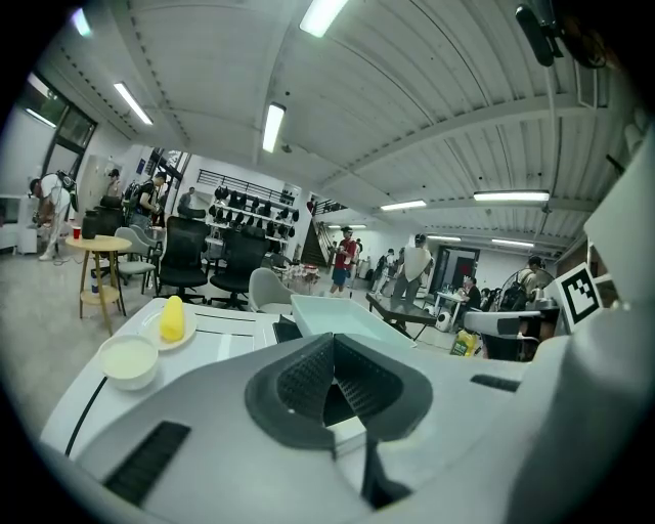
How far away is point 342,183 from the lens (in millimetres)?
3696

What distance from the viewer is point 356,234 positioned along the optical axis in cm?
502.7

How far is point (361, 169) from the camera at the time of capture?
104.22 inches

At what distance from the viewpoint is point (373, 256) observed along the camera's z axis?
4700 millimetres

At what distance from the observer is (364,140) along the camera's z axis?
2.052 m

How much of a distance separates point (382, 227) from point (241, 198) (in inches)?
159.38

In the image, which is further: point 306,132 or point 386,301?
point 306,132

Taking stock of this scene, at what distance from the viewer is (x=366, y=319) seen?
30.6 centimetres

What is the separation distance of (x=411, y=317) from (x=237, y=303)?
196.6 cm

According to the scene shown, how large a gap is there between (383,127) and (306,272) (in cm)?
242.2

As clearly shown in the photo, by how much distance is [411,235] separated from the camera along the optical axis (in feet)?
14.513

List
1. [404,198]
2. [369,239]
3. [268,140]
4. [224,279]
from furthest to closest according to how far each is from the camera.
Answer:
[369,239] → [404,198] → [268,140] → [224,279]

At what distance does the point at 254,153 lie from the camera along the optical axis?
8.960 feet

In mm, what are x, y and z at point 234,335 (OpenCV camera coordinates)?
(-215, 171, 294)

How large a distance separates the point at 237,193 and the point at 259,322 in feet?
11.380

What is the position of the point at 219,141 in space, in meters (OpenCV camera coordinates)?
(-2.410, -2.553, 2.429)

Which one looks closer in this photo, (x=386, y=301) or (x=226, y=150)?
(x=386, y=301)
